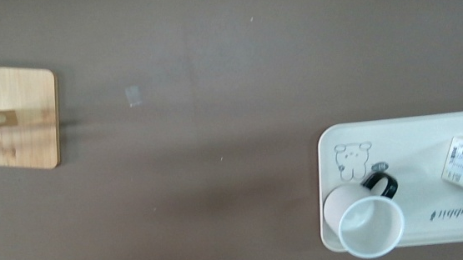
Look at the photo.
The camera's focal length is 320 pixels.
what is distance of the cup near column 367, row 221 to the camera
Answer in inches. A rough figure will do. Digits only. 22
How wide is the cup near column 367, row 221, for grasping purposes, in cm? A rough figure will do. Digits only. 10
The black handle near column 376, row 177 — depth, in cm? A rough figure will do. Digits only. 51
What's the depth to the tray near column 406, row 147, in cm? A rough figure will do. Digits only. 52
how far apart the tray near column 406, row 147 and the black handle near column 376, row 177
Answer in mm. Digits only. 75
